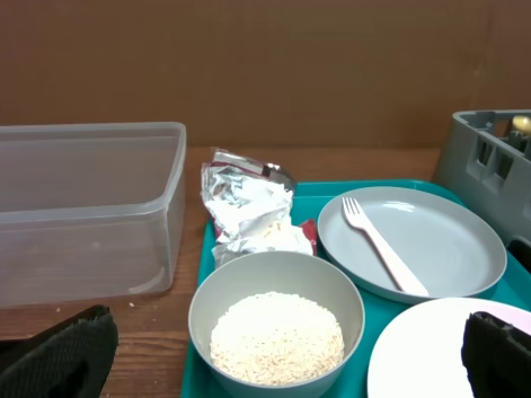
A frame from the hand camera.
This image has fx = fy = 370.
If the gripper moved a little to the right in this view, would it get closer to the foil wrapper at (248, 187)?
A) no B) yes

A)

If grasping right here misses the foil wrapper, should the retry be further to the right or left in the camera view?
A) right B) left

B)

